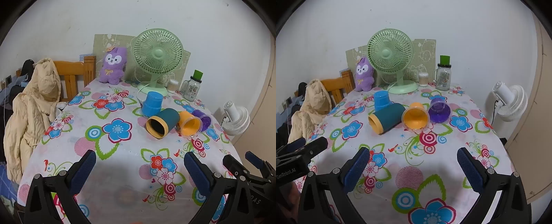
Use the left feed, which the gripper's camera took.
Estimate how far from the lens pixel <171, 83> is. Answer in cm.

about 58.0 centimetres

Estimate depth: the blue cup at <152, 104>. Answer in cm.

about 33.2 centimetres

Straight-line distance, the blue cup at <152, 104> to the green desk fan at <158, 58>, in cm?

about 20.4 centimetres

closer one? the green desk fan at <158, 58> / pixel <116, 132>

pixel <116, 132>

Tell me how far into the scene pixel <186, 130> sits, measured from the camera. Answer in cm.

about 34.4 centimetres

